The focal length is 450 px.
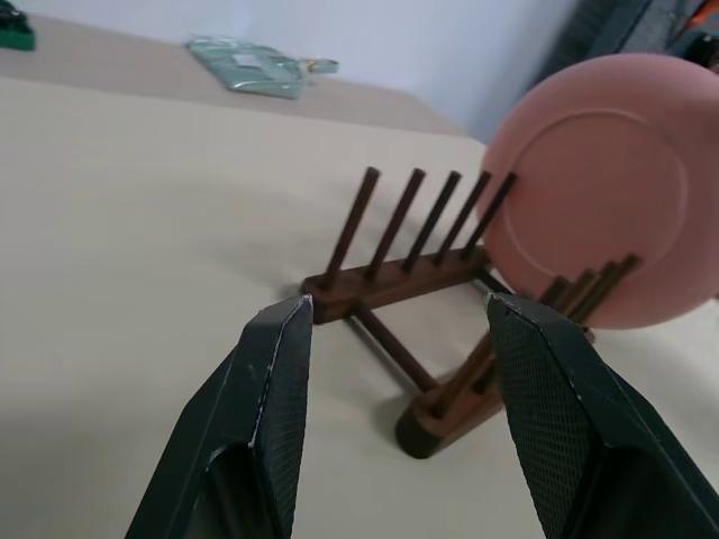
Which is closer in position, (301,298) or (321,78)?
(301,298)

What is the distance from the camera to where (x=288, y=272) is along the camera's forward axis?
28.5 centimetres

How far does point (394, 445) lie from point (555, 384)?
0.506 feet

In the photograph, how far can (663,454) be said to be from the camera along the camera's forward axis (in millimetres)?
60

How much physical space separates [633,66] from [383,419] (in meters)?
0.256

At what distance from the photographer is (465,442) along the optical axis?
0.227 metres

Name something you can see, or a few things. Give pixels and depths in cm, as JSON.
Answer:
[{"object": "pink plate", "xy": [611, 207], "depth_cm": 28.1}]

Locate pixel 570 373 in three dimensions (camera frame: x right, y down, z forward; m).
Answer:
(0.033, 0.016, 0.069)

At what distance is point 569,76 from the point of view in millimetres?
298

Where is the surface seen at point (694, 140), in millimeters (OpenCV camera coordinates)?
(188, -74, 248)

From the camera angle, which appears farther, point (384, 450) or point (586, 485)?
point (384, 450)

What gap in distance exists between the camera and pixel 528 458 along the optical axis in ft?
0.265

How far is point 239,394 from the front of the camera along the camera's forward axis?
6.6 cm

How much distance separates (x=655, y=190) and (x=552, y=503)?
255 mm

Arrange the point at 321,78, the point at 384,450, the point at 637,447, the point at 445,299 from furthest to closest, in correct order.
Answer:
the point at 321,78, the point at 445,299, the point at 384,450, the point at 637,447

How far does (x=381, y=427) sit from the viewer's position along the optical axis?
0.216 meters

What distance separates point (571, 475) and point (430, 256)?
0.282 m

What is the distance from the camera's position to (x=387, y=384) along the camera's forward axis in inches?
9.44
